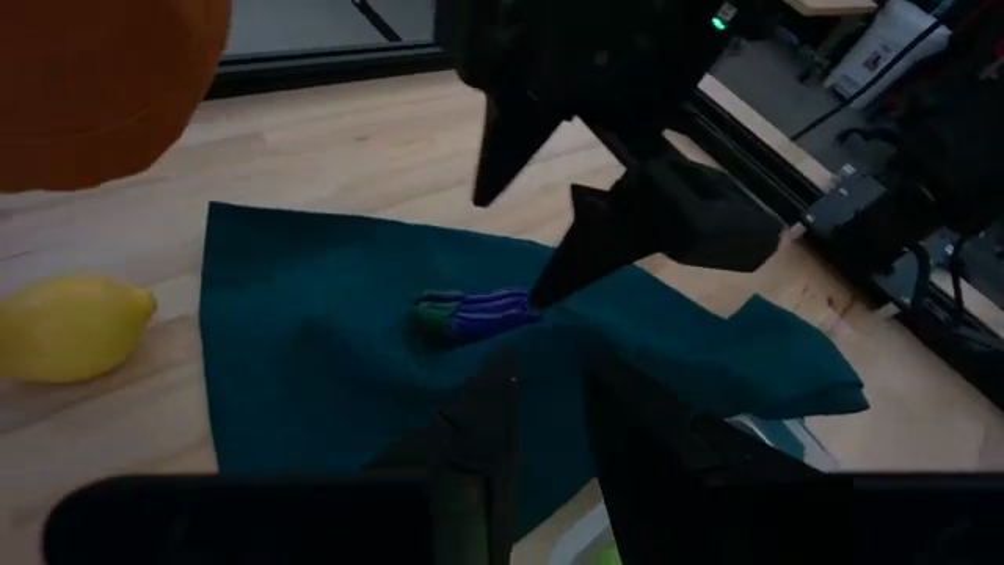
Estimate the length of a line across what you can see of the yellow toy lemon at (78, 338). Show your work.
Actual size ≈ 4.3 cm
Endpoints: (78, 275), (78, 380)
Apparent size = 380 − 275 = 105 px
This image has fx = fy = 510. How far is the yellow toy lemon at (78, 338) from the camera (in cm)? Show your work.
Distance = focal length × actual size ÷ apparent size = 510 × 4.3 ÷ 105 = 20.9 cm
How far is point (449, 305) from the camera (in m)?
0.28
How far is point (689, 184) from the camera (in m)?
0.16
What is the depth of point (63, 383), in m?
0.21
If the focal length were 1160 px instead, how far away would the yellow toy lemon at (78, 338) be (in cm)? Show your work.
Distance = focal length × actual size ÷ apparent size = 1160 × 4.3 ÷ 105 = 47.5 cm
